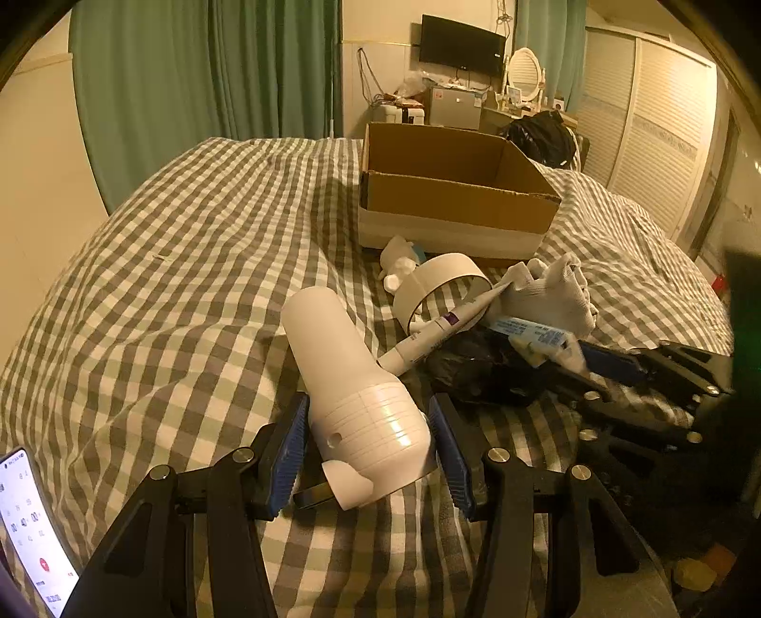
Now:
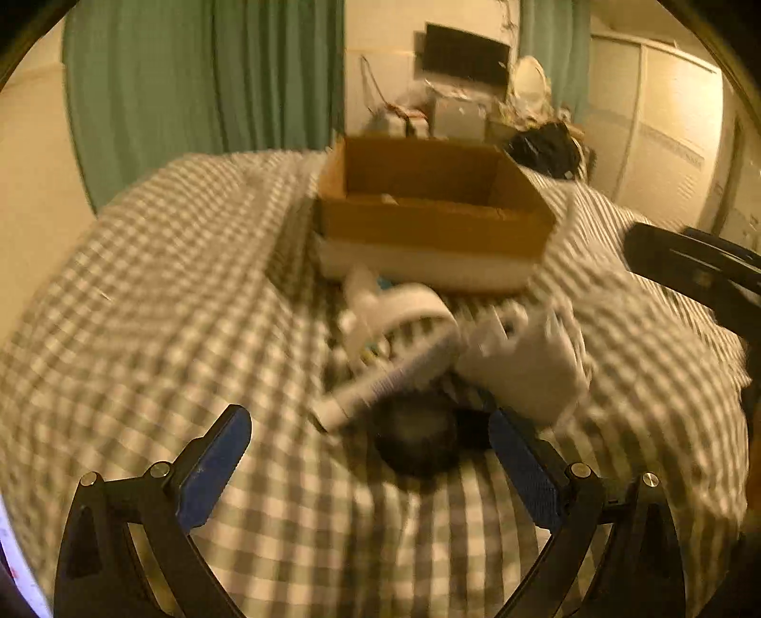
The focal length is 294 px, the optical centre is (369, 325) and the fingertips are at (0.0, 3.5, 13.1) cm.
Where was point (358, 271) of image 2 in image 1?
[398, 240]
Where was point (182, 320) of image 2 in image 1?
[253, 273]
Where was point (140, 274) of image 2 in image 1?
[192, 239]
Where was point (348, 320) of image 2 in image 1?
[392, 282]
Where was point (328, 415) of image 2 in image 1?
[390, 362]
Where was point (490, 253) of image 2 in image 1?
[505, 226]
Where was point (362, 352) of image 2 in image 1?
[416, 306]
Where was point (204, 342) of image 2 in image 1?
[280, 291]
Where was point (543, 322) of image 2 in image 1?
[561, 269]
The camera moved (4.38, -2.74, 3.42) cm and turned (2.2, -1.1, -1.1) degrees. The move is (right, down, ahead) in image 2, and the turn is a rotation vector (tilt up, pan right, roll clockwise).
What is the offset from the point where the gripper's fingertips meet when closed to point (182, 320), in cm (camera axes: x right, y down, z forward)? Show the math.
Match in image 1: (253, 273)
Lens distortion: too large to triangulate
Depth ~ 16.2 cm
Right of the camera ~ -12.1 cm
Down from the camera ~ -0.4 cm
From the fingertips = (right, down, depth) - fingertips = (-12.1, -0.4, 16.2) - (0.0, 3.5, 13.1) = (-12.1, -3.9, 3.1) cm
Between the fingers? no
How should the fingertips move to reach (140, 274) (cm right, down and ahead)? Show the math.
Match in image 1: (192, 239)
Lens distortion: too large to triangulate
Depth ~ 18.9 cm
Right of the camera ~ -19.4 cm
Down from the camera ~ -4.4 cm
From the fingertips = (right, down, depth) - fingertips = (-19.4, -4.4, 18.9) - (0.0, 3.5, 13.1) = (-19.4, -7.9, 5.8) cm
Between the fingers? no
